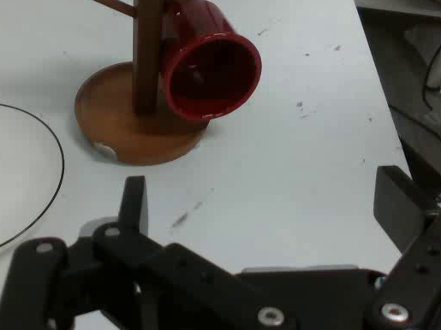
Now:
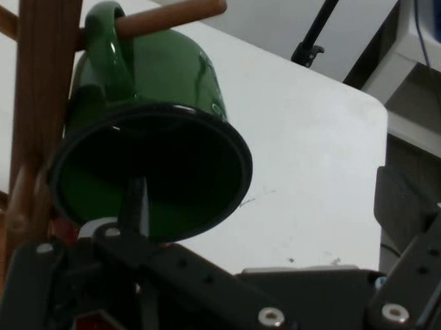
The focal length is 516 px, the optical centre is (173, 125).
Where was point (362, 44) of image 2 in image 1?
out of view
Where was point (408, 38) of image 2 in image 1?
out of view
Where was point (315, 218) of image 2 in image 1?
[313, 28]
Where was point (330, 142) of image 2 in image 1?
out of view
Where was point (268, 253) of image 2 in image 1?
[290, 55]
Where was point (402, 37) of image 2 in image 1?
out of view
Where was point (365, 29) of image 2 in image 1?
out of view
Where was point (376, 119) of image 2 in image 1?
out of view
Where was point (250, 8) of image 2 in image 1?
out of view
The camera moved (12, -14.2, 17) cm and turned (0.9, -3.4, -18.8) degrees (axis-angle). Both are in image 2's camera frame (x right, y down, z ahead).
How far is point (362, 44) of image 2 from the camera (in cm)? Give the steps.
Match in image 1: out of view, so can't triangulate
Estimated depth ≈ 107.1 cm
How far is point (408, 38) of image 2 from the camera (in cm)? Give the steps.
Match in image 1: out of view, so can't triangulate
Estimated depth ≈ 102.1 cm
